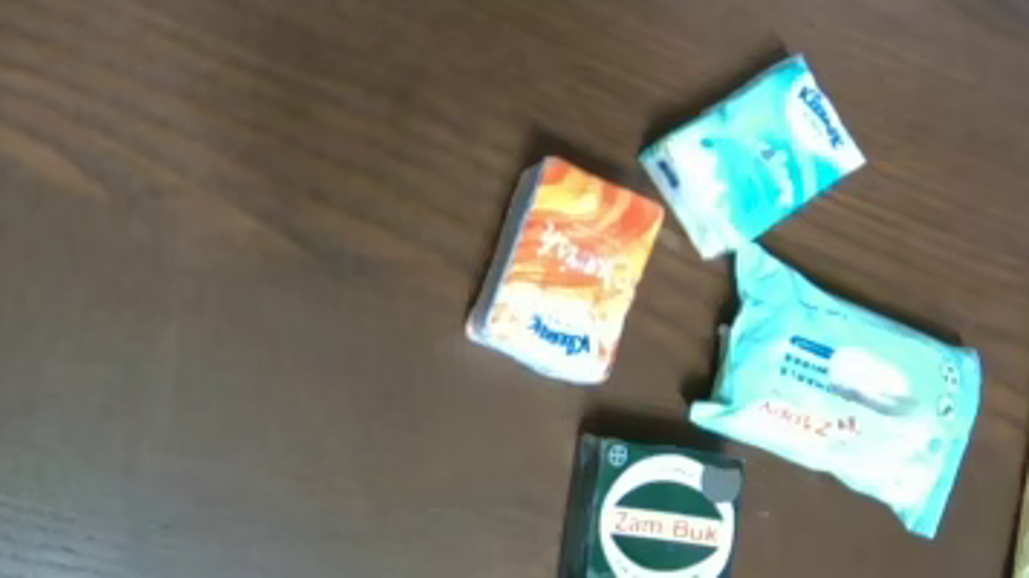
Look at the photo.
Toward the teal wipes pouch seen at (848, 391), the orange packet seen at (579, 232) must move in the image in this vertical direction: down.
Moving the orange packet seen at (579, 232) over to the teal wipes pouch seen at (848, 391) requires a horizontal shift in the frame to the right.
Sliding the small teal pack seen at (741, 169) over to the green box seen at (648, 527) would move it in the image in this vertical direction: down.
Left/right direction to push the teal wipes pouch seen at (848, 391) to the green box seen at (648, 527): left.
